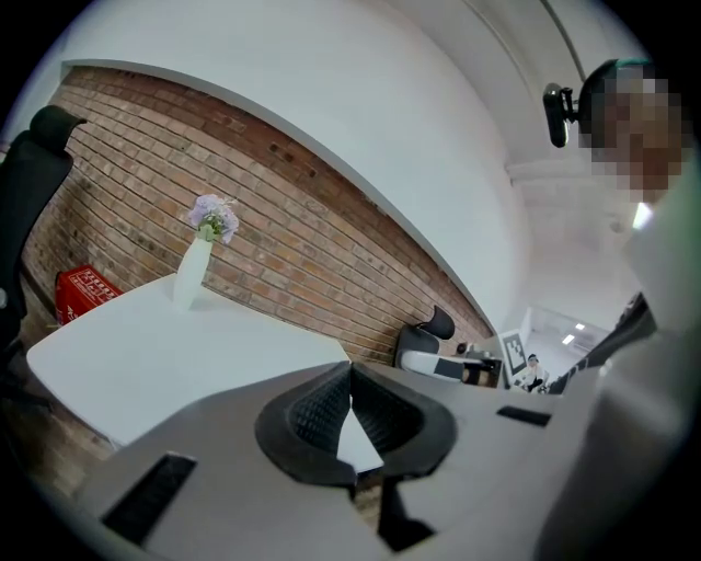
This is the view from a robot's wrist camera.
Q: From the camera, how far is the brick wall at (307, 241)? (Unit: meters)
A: 0.690 meters
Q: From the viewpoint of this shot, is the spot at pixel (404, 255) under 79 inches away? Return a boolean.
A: true
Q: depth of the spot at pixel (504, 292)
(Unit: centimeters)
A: 153.6 centimeters
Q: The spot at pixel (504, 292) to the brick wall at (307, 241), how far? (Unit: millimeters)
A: 2199 millimeters
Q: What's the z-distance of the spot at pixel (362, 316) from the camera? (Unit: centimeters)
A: 90.0 centimeters
